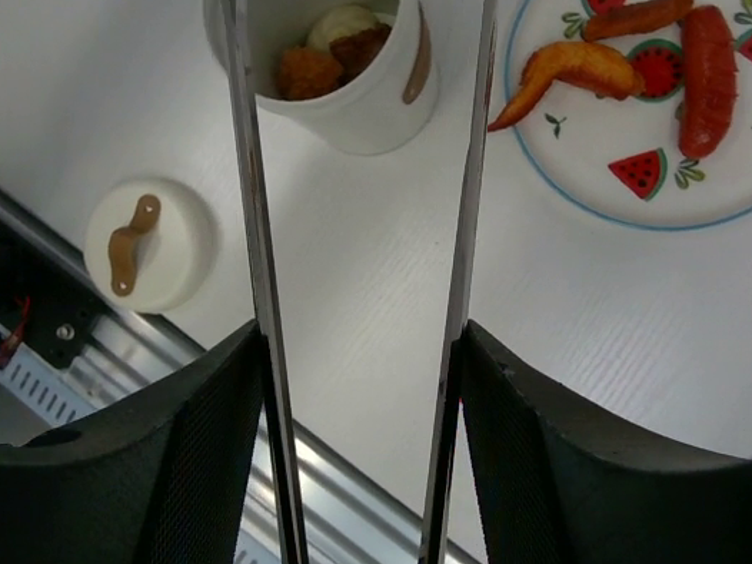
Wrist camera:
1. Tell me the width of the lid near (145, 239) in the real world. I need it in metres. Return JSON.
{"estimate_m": 0.107}
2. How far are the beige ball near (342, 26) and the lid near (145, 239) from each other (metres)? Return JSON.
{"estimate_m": 0.217}
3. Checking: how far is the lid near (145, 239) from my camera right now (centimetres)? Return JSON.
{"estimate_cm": 42.9}
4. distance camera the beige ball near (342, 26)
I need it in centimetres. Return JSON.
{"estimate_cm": 36.1}
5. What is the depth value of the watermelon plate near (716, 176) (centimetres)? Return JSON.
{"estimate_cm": 35.9}
